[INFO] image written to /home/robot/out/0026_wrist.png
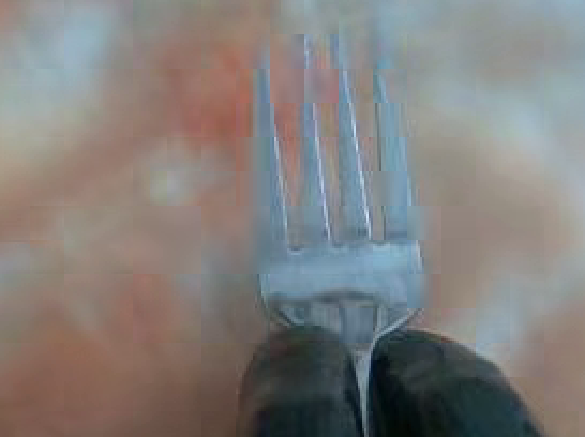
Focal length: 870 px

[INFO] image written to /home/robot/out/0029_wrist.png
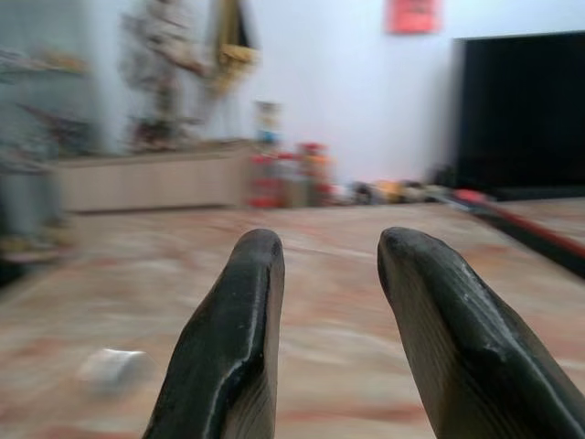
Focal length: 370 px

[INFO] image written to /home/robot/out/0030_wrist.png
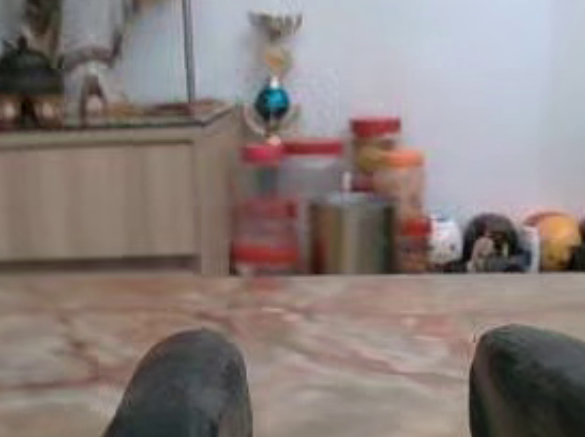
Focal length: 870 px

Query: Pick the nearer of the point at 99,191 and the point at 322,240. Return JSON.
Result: {"estimate": "point at 99,191"}
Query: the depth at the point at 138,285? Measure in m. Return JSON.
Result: {"estimate_m": 0.947}
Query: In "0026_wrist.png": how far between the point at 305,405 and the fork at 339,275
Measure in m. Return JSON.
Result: {"estimate_m": 0.060}
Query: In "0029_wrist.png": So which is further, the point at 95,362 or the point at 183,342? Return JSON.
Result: {"estimate": "point at 95,362"}
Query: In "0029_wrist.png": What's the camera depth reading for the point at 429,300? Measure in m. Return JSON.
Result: {"estimate_m": 0.069}
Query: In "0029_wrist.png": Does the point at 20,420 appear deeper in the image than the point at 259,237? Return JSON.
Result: {"estimate": true}
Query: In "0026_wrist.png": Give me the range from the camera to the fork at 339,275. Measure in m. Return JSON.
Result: {"estimate_m": 0.134}
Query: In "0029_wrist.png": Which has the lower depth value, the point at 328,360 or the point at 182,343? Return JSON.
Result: {"estimate": "point at 182,343"}
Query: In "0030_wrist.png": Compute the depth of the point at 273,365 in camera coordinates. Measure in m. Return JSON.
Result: {"estimate_m": 0.702}
